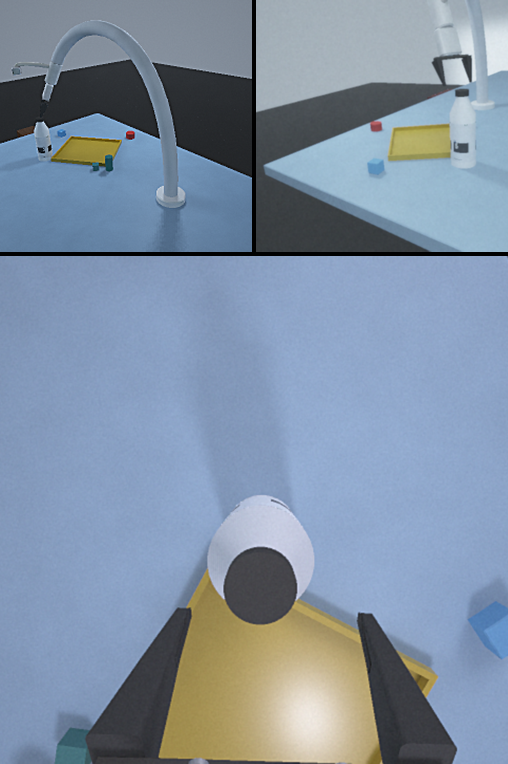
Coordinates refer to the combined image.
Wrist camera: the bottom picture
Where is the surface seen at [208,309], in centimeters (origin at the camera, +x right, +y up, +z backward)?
(-3.4, 15.3, -33.4)

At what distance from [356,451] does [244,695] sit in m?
0.219

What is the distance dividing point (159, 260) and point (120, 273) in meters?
0.031

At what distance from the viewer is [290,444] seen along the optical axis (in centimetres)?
34.2

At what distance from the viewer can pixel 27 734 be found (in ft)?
1.209

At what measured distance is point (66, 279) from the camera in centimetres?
33.5

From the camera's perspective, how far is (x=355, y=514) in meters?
0.346

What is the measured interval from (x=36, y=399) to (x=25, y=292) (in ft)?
0.260

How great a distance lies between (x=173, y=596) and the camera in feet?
1.166

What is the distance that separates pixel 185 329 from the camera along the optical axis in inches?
13.23

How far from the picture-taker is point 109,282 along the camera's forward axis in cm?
33.4

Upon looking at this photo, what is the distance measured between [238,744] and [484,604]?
9.23 inches

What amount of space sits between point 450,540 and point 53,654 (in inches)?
13.23

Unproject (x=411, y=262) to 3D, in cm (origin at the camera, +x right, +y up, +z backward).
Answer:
(12.1, 19.0, -32.7)

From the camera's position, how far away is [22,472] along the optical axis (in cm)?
34.9

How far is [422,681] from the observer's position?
0.350 meters

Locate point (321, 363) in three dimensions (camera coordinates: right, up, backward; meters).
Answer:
(0.053, 0.114, -0.336)
